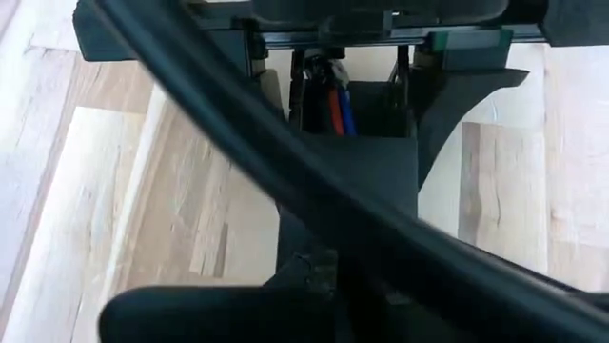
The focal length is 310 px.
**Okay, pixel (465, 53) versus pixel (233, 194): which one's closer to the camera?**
Pixel (465, 53)

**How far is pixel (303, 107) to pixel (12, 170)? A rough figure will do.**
Around 0.15 m

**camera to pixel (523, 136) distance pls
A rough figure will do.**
Around 0.16 m

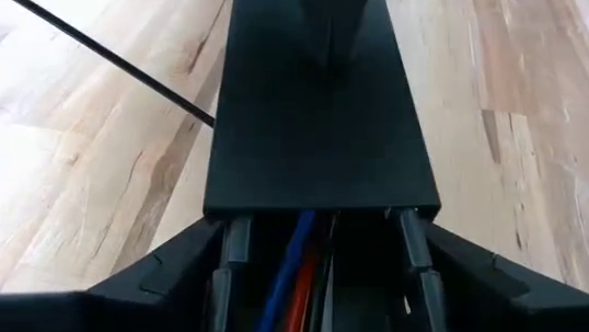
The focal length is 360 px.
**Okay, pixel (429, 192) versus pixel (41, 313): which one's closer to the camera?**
Pixel (41, 313)

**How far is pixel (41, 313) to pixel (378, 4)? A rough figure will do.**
Around 0.12 m

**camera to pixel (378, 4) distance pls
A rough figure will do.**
Around 0.12 m

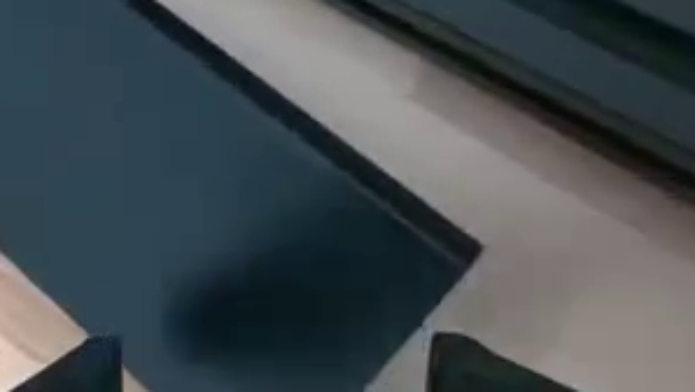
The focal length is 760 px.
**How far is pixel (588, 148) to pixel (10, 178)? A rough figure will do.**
Around 0.09 m

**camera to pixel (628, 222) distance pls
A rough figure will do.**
Around 0.12 m

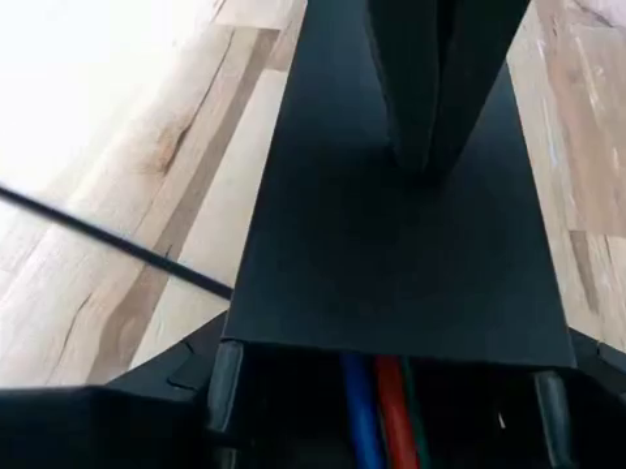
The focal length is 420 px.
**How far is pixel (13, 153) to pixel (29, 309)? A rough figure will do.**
Around 0.08 m

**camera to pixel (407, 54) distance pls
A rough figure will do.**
Around 0.08 m

